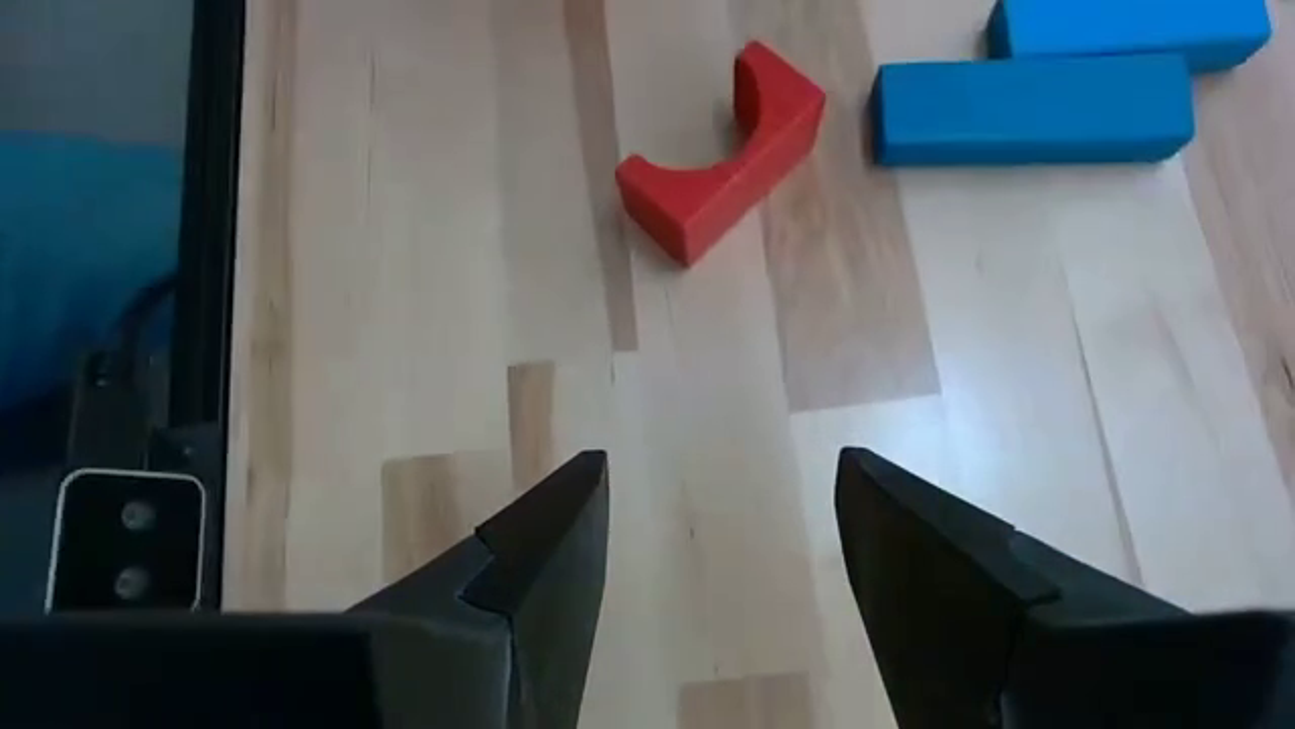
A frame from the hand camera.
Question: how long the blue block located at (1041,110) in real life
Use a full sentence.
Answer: At full length, the blue block located at (1041,110) measures close to 9.2 centimetres.

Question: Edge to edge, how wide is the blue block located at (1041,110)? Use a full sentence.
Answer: The span of the blue block located at (1041,110) from edge to edge is 3.1 centimetres.

